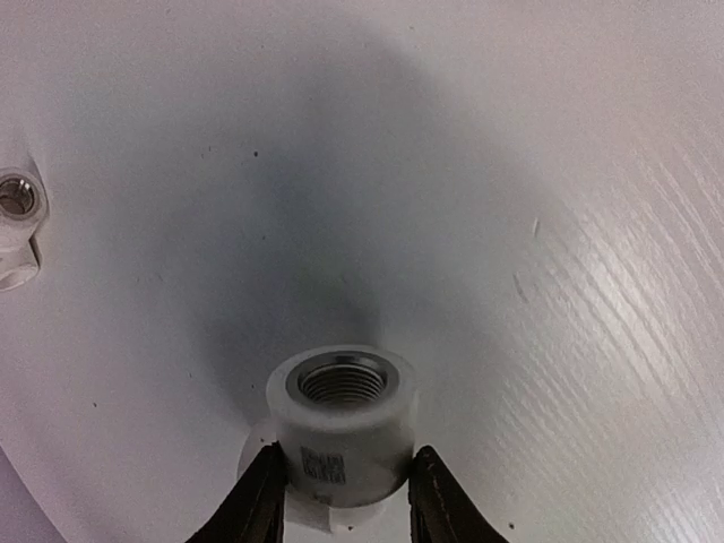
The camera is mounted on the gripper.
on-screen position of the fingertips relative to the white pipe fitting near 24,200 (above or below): below
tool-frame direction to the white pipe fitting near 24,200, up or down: up
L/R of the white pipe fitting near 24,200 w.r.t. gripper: left
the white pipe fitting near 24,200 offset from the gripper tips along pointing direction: 8.4 cm
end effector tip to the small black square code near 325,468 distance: 1.9 cm
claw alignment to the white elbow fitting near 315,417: 0.8 cm to the left, then 2.4 cm up
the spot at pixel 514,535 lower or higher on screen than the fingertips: lower
